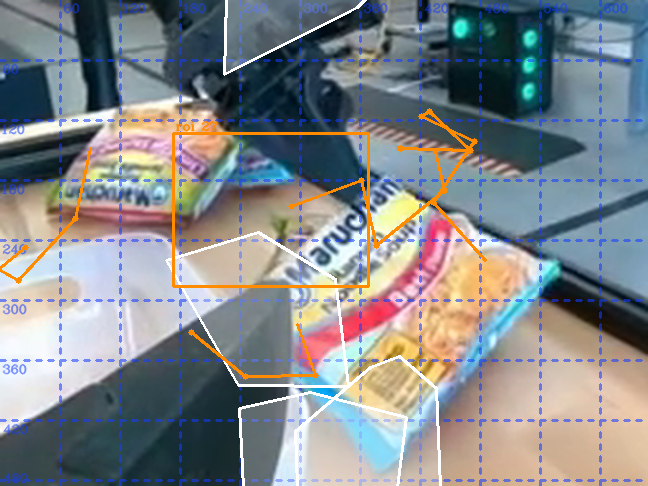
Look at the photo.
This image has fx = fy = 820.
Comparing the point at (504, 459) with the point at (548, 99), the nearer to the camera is the point at (504, 459).
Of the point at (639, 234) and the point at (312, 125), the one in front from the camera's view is the point at (312, 125).
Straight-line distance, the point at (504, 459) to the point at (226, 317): 0.295 m.
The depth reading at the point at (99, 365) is 0.438 m.
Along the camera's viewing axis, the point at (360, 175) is 0.446 m out.
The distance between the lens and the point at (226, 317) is 0.096 m.
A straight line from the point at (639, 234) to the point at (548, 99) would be 1.348 m long.
